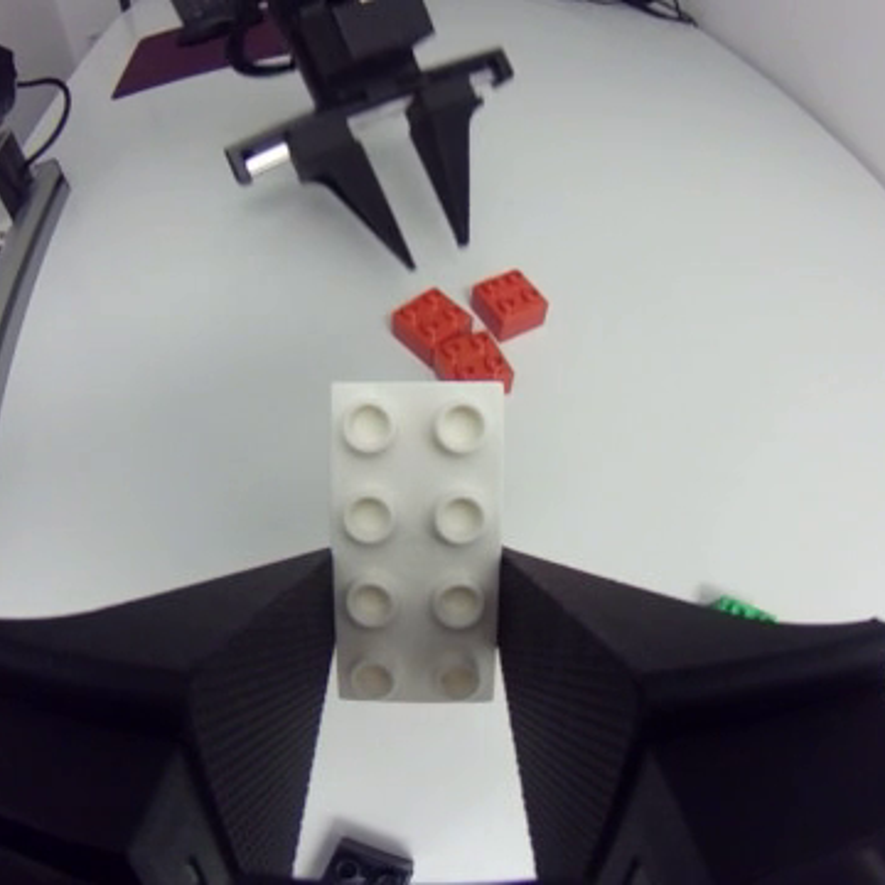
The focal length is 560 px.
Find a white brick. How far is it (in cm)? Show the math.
Location: (424, 492)
Edge pixels: (330, 542), (500, 542)
Size in pixels = 500 - 330 = 170 px
Actual size ≈ 3.3 cm
Distance = focal length × actual size / size in pixels = 560 × 3.3 / 170 = 10.9 cm
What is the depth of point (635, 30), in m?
0.64
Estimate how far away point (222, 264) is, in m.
0.35
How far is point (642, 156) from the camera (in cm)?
42.8
